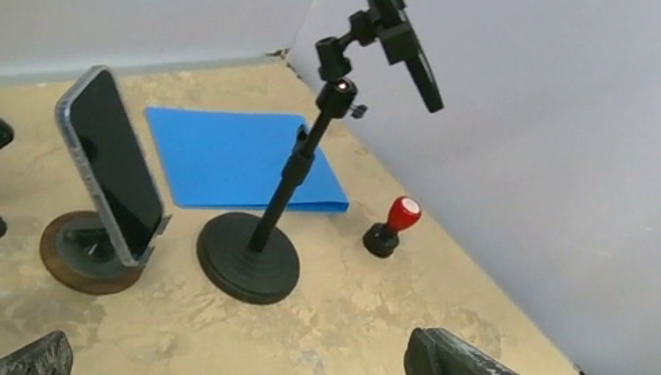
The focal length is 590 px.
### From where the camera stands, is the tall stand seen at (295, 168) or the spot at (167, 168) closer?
It's the tall stand seen at (295, 168).

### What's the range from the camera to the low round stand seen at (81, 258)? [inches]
Looks like 19.6 in.

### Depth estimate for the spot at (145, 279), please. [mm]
The depth is 529 mm.

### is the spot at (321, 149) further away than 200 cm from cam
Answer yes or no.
no

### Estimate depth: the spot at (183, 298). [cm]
It's about 53.5 cm away.

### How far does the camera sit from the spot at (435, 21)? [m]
0.850 m from the camera.

